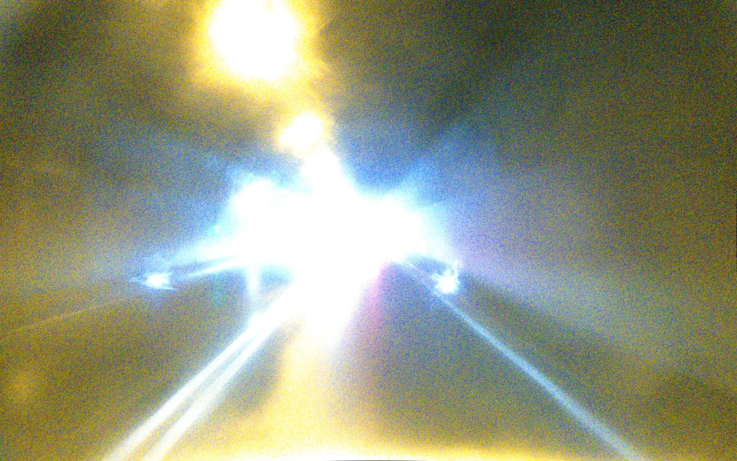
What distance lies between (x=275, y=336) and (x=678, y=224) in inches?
232

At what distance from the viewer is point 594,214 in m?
9.71

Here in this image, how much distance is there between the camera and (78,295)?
1394 centimetres

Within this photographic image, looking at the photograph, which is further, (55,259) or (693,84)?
(55,259)

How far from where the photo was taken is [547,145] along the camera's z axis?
11.9 metres

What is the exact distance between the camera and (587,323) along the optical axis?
372 inches

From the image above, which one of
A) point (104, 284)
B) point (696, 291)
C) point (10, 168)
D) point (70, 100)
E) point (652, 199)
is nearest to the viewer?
point (696, 291)

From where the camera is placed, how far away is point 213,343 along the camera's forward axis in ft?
25.7

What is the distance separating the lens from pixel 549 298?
437 inches

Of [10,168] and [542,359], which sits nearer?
[542,359]

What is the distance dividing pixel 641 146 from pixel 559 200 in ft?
10.7

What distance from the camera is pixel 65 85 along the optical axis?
43.3ft

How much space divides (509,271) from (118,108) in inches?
422

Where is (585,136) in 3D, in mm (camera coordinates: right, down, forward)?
(3389, -1383, 9940)

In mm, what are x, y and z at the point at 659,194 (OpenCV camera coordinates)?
(3471, -379, 7552)

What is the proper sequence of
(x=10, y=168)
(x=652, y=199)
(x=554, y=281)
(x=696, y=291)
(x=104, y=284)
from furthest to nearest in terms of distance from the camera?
1. (x=104, y=284)
2. (x=10, y=168)
3. (x=554, y=281)
4. (x=652, y=199)
5. (x=696, y=291)

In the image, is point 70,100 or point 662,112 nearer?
point 662,112

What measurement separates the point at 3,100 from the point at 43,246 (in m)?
3.16

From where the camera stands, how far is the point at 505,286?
48.4 ft

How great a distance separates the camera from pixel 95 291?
1503 centimetres

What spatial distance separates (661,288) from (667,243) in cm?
51

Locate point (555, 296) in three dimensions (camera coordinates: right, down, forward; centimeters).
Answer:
(318, 116, 1089)

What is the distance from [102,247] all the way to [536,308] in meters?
11.2
